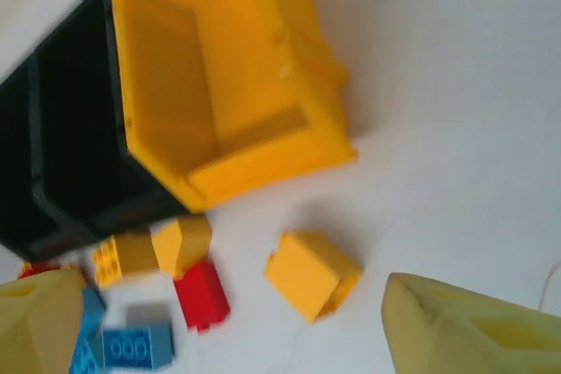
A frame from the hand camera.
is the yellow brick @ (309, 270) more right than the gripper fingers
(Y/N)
Y
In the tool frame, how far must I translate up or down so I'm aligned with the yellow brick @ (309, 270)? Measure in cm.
down by 8.8 cm
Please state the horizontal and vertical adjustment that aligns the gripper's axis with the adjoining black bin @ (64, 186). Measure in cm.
left by 13.7 cm; down by 11.1 cm
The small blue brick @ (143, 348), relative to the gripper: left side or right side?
left
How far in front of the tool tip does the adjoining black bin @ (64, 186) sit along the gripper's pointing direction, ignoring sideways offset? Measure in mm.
216 mm
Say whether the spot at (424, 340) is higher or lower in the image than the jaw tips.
lower
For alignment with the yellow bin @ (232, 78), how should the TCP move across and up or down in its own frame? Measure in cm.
right by 0.1 cm; down by 2.2 cm
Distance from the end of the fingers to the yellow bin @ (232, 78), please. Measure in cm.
22.9 cm
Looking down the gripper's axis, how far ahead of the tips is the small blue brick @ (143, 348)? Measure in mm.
143 mm
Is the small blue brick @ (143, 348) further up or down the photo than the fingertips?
down
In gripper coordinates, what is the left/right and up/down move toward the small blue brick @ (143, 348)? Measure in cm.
left by 6.7 cm; down by 21.1 cm
